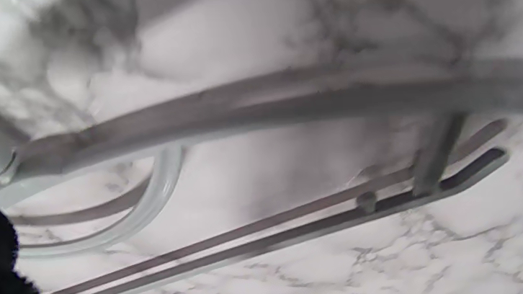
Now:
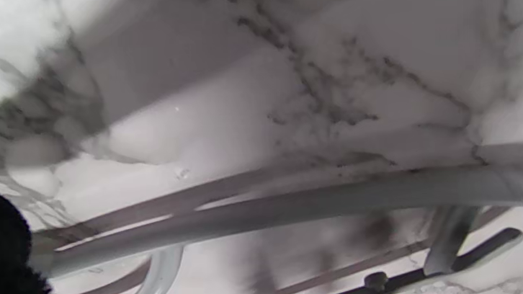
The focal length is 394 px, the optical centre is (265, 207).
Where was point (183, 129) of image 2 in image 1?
[205, 47]
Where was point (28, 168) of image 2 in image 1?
[67, 79]
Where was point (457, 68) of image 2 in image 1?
[451, 1]
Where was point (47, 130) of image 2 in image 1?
[87, 42]
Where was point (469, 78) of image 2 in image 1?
[461, 12]
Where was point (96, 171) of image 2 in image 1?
[126, 86]
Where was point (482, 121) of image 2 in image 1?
[472, 57]
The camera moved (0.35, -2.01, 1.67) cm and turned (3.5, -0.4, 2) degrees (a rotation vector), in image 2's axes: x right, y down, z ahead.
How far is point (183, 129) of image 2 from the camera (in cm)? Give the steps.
Match in image 1: (205, 47)
Lens distortion: small
Without the rotation = (205, 47) rotated by (-3.5, 0.4, -2) degrees = (204, 77)
Shift in y = 77 - 129 = -52 px
Pixels from centre = 77 - 207 = -130 px
Depth = (focal length * move down - pixels from centre * move ahead) / shift = (394 * (-2.01) - (-130) * 1.67) / (-52) = (-791.94 - (-217.1)) / (-52) = -574.84 / (-52) = 11.1 cm
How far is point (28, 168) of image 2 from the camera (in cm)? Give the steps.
Match in image 1: (67, 79)
Lens distortion: small
Without the rotation = (67, 79) rotated by (-3.5, 0.4, -2) degrees = (70, 112)
Shift in y = 112 - 168 = -56 px
Pixels from centre = 112 - 207 = -95 px
Depth = (focal length * move down - pixels from centre * move ahead) / shift = (394 * (-2.01) - (-95) * 1.67) / (-56) = (-791.94 - (-158.65)) / (-56) = -633.29 / (-56) = 11.3 cm
